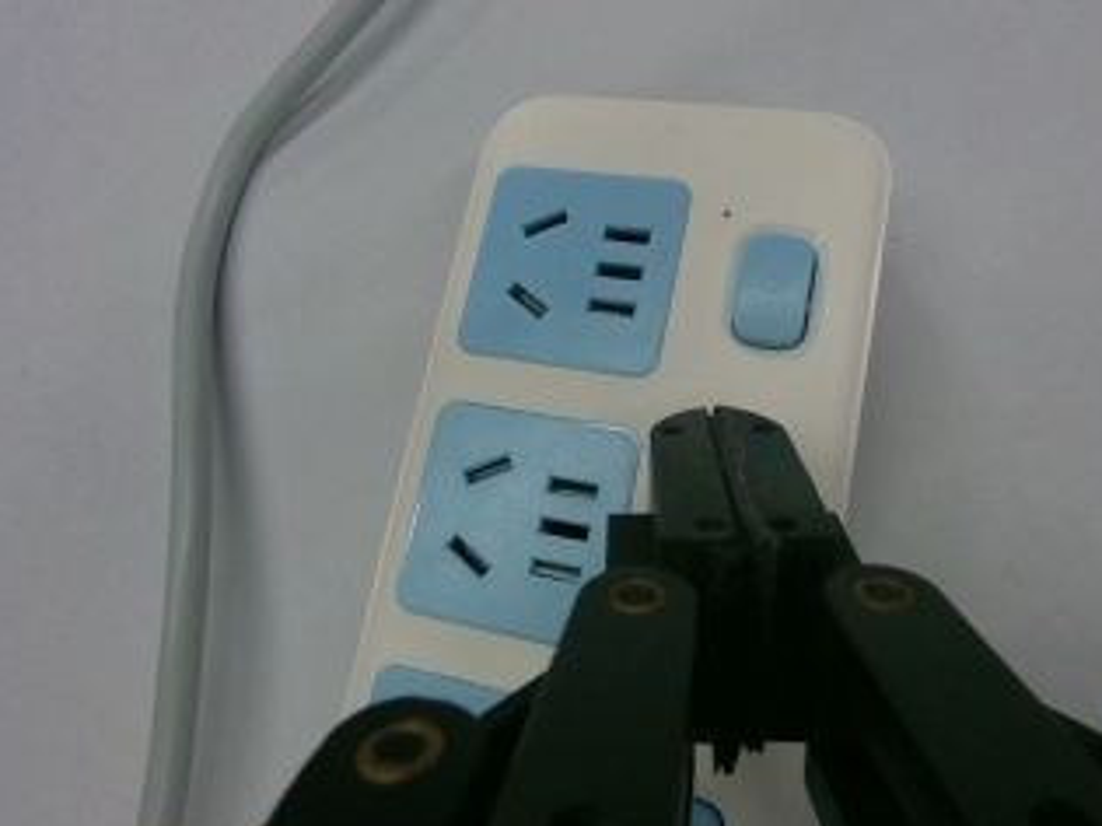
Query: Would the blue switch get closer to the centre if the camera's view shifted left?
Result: No
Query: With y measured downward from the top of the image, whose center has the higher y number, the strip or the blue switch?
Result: The blue switch
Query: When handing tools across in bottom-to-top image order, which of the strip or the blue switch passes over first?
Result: The blue switch
